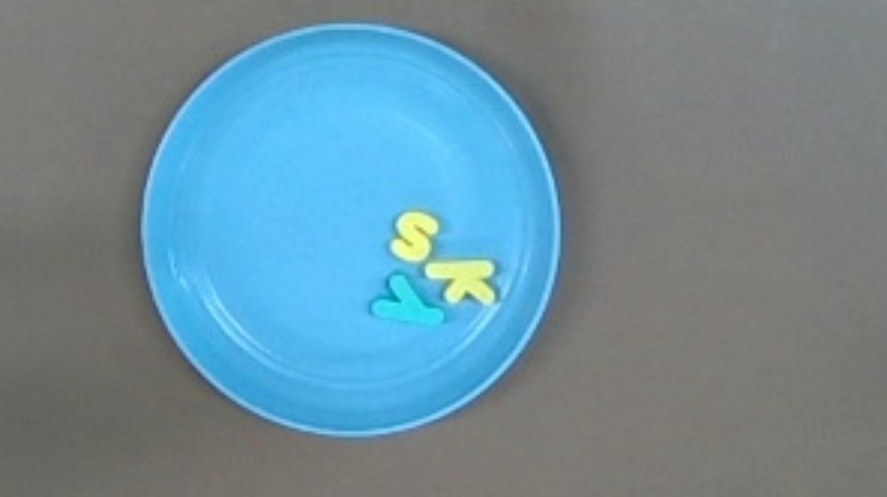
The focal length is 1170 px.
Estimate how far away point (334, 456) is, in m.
0.580
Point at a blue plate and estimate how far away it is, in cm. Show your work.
Location: (331, 133)
Edge pixels: (145, 230), (558, 230)
Size in pixels = 558 - 145 = 413 px
Physical size ≈ 19.6 cm
Depth = focal length · physical size / size in pixels = 1170 · 19.6 / 413 = 55.5 cm
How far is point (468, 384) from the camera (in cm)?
55.4
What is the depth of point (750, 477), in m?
0.575
